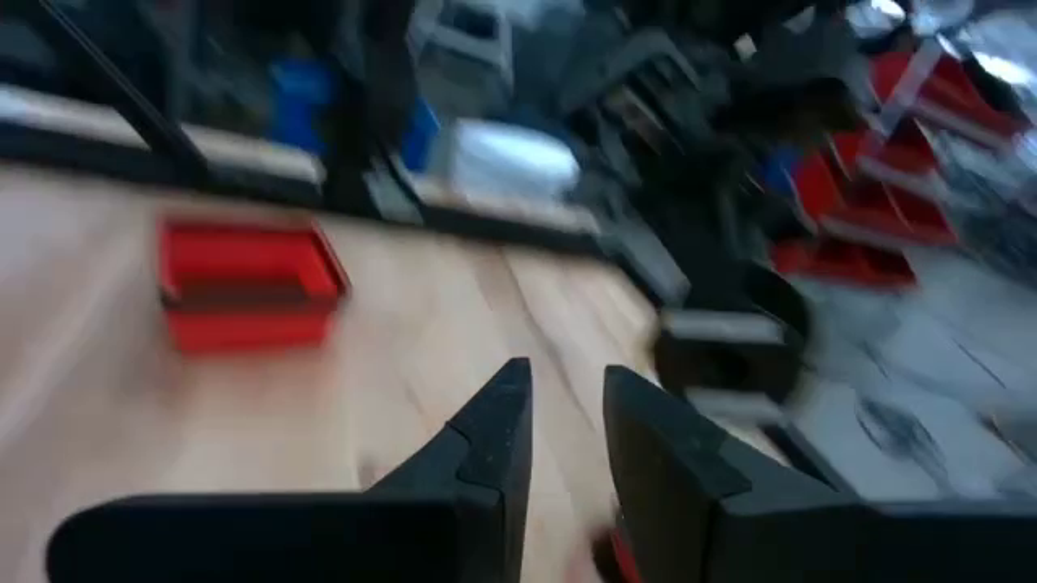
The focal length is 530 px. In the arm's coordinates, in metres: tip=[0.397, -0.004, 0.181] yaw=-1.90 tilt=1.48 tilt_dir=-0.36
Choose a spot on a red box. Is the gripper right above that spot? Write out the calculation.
Red box: at (247, 284)
Spot straight below the gripper: below the image
Gap right in the image ≈ -0.187 m
Gap up in the image ≈ 0.283 m
Image right, in the arm's axes = (cos(yaw), sin(yaw)) = (cos(-1.90), sin(-1.90)) = (-0.323, -0.946)
Image up, in the arm's axes = (-sin(yaw), cos(yaw)) = (0.946, -0.323)
Move = gap right × image right + gap up × image up = -0.187 × (-0.323, -0.946) + 0.283 × (0.946, -0.323) = (0.328, 0.085) m
Target = tip + move = (0.397, -0.004) + (0.328, 0.085) = (0.725, 0.081) m
Length of the move = √(0.328² + 0.085²) = 0.339 m
Lined up (within 0.02 m)? 0.339 ≥ 0.02, so no
